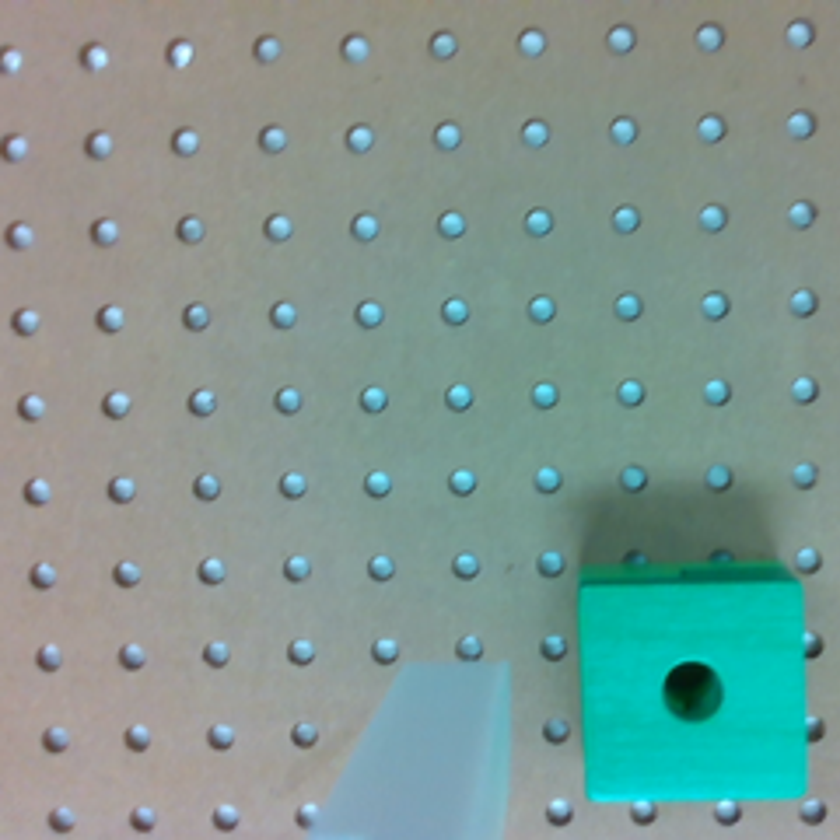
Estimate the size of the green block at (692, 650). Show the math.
Actual size ≈ 6.2 cm
Edge pixels: (690, 566), (696, 801)
Size in pixels = √((696 - 690)² + (801 - 566)²) = 235 px
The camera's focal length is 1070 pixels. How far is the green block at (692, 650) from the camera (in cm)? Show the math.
Distance from the camera = focal length · actual size / size in pixels = 1070 · 6.2 / 235 = 28.2 cm
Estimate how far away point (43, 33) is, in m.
0.310
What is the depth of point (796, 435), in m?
0.313
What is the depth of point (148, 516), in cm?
32.1
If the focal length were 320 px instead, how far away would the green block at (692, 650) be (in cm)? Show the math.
Distance from the camera = focal length · actual size / size in pixels = 320 · 6.2 / 235 = 8.4 cm
